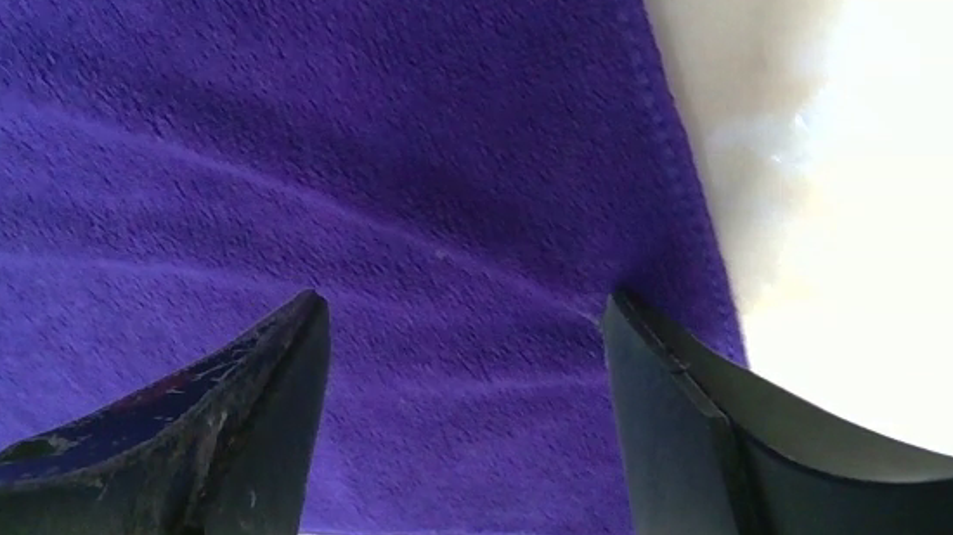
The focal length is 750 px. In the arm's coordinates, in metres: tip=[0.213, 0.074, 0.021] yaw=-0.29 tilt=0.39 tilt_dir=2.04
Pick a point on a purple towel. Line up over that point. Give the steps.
Purple towel: at (207, 56)
Spot straight below the gripper: (481, 280)
Error right in the image ≈ -0.053 m
Error up in the image ≈ 0.044 m
Image right, in the arm's axes = (cos(yaw), sin(yaw)) = (cos(-0.29), sin(-0.29)) = (0.958, -0.286)
Image up, in the arm's axes = (-sin(yaw), cos(yaw)) = (0.286, 0.958)
Move = error right * image right + error up * image up = -0.053 * (0.958, -0.286) + 0.044 * (0.286, 0.958) = (-0.038, 0.057) m
Target = tip + move = (0.213, 0.074) + (-0.038, 0.057) = (0.175, 0.131) m
Length of the move = sqrt((-0.038)^2 + 0.057^2) = 0.069 m
Lined up already (within 0.02 m)? 0.069 >= 0.02, so no
